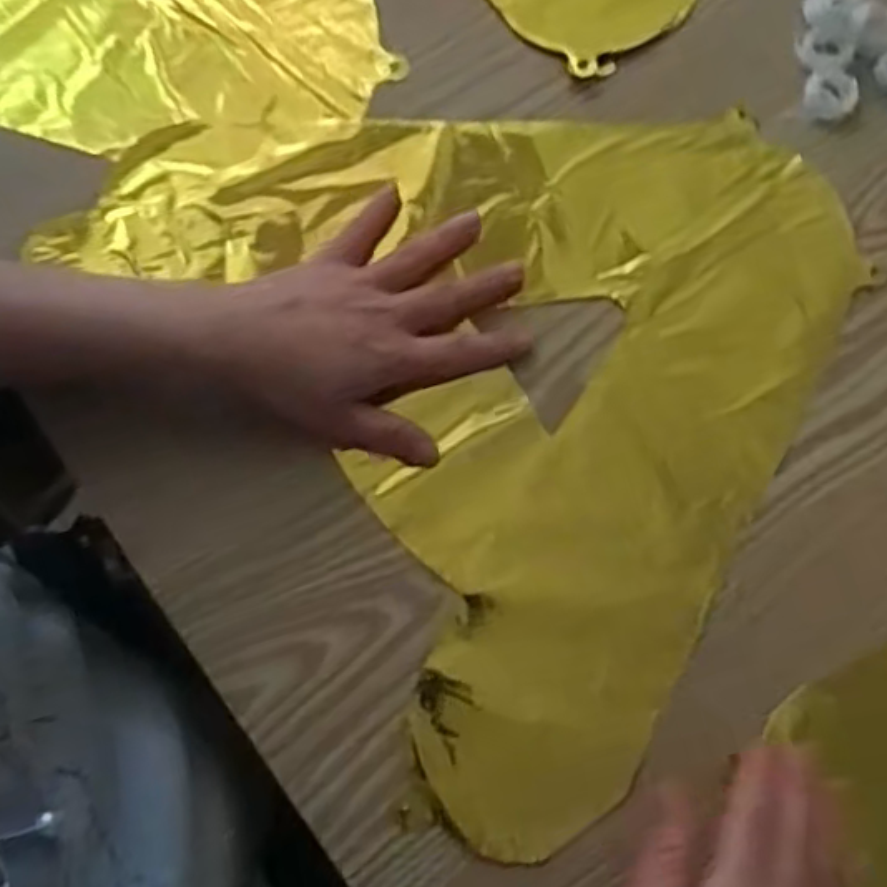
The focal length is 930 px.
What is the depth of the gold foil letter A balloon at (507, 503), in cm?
47.2
